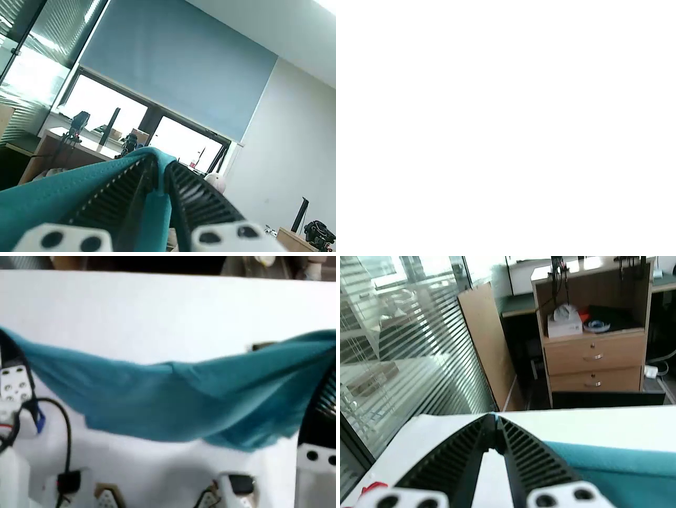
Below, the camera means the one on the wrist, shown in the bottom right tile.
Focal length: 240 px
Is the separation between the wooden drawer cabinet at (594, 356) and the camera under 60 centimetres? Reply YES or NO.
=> NO.
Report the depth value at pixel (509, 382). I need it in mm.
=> 1822 millimetres.
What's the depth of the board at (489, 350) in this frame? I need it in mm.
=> 1530 millimetres.
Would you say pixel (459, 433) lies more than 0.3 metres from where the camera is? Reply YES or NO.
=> NO.
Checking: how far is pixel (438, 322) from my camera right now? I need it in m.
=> 1.065 metres.
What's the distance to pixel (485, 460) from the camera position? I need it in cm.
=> 53.4 centimetres.
